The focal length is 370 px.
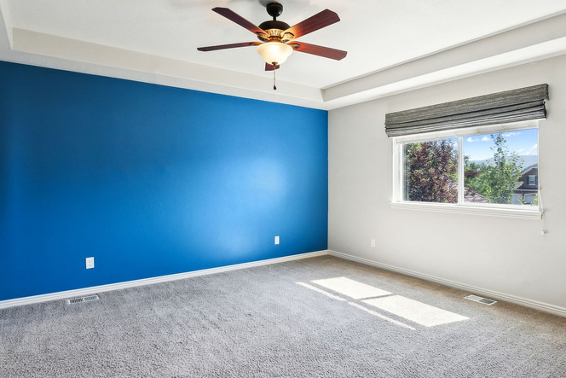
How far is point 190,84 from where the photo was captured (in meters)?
4.44

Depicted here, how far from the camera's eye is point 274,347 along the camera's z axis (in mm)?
2751

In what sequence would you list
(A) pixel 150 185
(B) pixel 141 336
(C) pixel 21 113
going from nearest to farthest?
(B) pixel 141 336, (C) pixel 21 113, (A) pixel 150 185

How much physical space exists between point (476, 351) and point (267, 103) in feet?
12.9

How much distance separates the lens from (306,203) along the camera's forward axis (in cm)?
575

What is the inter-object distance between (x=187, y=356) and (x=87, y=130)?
107 inches

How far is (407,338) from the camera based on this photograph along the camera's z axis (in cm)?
285

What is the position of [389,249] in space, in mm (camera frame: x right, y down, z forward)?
(1439, 813, 4948)

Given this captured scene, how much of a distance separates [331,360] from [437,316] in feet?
4.17

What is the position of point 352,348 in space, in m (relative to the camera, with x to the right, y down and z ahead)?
(0.51, 1.16, 2.71)

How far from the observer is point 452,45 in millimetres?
3497

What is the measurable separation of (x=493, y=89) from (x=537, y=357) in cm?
255

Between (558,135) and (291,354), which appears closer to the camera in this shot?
(291,354)

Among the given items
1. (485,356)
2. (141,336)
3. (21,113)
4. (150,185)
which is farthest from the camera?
(150,185)

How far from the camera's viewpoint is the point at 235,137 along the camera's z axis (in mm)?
5025

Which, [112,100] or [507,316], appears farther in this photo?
[112,100]

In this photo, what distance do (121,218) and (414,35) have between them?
3.60m

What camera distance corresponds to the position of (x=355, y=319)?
326 centimetres

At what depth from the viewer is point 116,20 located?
313 cm

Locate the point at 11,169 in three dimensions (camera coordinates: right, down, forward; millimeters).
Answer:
(-2612, -194, 3727)

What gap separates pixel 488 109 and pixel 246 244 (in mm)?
3390

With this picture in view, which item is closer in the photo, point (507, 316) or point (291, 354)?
point (291, 354)

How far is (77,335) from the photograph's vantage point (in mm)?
3033
